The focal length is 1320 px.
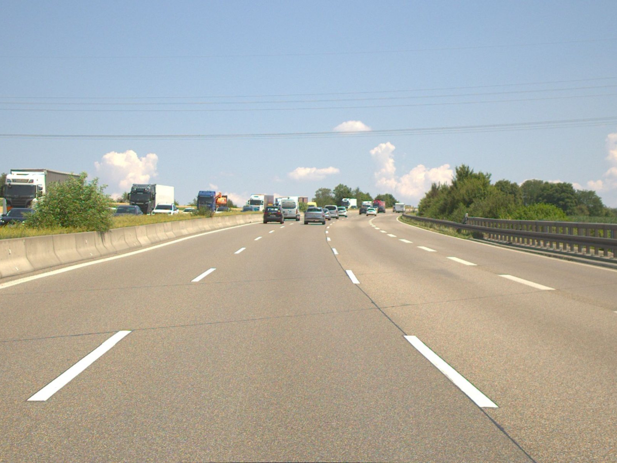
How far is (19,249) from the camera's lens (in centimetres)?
2964

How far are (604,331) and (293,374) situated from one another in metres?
6.38

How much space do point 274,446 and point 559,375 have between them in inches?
190

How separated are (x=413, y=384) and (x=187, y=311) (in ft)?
28.7

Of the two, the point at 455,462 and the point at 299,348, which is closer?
the point at 455,462

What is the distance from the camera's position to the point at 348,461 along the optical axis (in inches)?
320

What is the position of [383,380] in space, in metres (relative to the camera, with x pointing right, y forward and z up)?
(0.68, 12.06, -1.35)

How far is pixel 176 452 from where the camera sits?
27.1 ft

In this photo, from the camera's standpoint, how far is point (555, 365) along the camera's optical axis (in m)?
13.5

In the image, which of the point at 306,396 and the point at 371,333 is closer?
the point at 306,396

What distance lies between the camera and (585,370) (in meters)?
13.1

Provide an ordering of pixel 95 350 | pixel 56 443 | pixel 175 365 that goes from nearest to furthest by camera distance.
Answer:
pixel 56 443
pixel 175 365
pixel 95 350

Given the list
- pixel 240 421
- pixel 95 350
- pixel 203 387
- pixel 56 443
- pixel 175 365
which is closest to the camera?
pixel 56 443

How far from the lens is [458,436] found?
9065mm

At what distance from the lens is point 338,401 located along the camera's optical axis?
1067cm

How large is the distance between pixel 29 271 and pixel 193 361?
56.1ft

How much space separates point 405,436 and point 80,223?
114ft

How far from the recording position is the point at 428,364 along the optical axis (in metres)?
13.4

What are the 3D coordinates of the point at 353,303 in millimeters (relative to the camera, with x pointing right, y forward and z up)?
(764, 22300, -1208)

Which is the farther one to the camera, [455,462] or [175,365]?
[175,365]

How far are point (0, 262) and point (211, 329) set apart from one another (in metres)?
12.0

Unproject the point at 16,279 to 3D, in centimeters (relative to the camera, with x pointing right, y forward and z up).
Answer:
(-607, 2739, -99)

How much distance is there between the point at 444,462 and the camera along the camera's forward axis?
8078 mm
